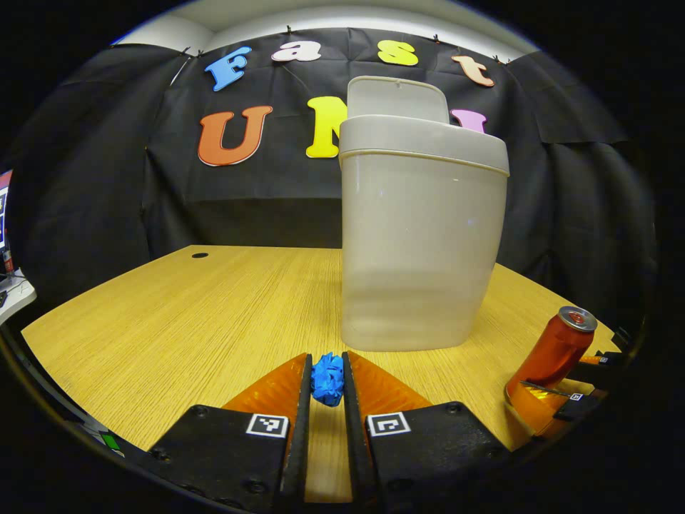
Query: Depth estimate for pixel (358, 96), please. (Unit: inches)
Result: Approximately 12.0 inches
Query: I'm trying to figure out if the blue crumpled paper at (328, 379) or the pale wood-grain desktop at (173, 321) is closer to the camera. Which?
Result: The blue crumpled paper
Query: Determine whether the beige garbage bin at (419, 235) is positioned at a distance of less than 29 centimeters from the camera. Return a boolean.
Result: True
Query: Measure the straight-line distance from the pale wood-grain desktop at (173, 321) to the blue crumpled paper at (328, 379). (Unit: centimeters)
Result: Approximately 28.6 centimeters
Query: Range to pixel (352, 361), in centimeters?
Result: Approximately 13.1 centimeters
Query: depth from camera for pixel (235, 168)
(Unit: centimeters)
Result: Approximately 66.9 centimeters
